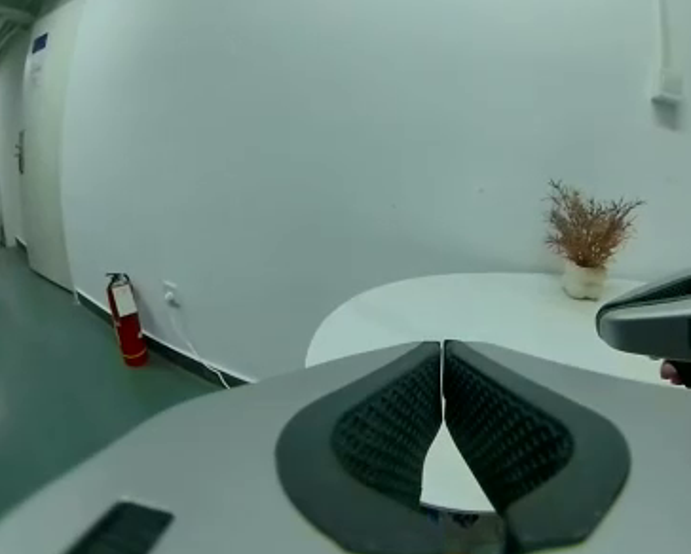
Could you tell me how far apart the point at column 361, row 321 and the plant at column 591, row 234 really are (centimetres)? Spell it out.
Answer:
Fifty-two centimetres
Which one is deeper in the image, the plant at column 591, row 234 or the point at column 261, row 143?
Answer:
The point at column 261, row 143
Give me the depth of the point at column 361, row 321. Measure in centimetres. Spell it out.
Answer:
Fifty-three centimetres
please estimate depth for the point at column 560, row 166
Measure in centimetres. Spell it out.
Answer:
Fifty-seven centimetres
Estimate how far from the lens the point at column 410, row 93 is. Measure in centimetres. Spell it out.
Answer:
Sixty-six centimetres
